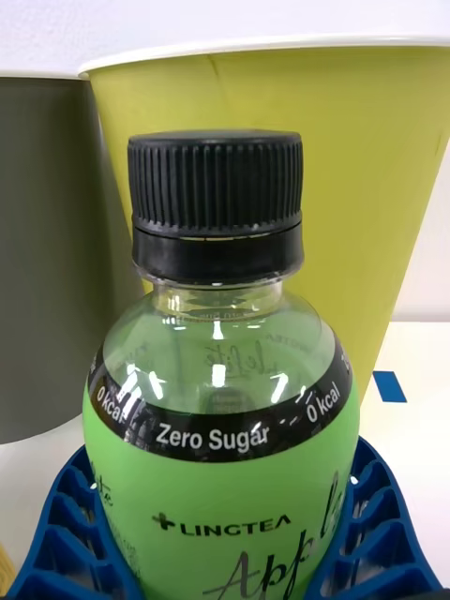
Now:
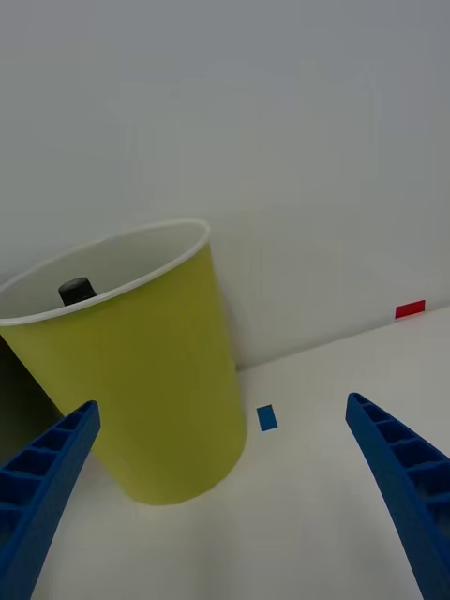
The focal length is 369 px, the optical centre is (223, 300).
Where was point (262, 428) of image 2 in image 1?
[384, 398]
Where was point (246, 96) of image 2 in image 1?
out of view
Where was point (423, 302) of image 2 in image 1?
out of view
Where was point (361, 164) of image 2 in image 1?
out of view
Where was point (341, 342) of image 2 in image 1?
out of view
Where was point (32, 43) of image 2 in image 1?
out of view
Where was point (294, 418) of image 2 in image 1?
[430, 398]
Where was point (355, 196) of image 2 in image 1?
out of view
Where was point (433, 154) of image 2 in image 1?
out of view
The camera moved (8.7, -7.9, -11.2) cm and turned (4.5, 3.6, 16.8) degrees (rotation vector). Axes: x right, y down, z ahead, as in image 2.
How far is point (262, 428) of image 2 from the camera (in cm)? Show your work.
In image 1: (384, 398)
Lens distortion: small
Without the rotation = (384, 398) rotated by (-4.5, -3.6, -16.8) degrees = (385, 379)
Shift in x = 385 − 262 = 123 px
Pixels from centre = 385 − 223 = 162 px
Depth = (focal length × move right − pixels from centre × move ahead) / shift = (369 × 8.7 − 162 × (-11.2)) / 123 = (3210.3 − (-1814.4)) / 123 = 5024.7 / 123 = 40.9 cm
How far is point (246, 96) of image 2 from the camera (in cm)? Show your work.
In image 1: out of view, so can't triangulate
Estimated depth ≈ 37.0 cm
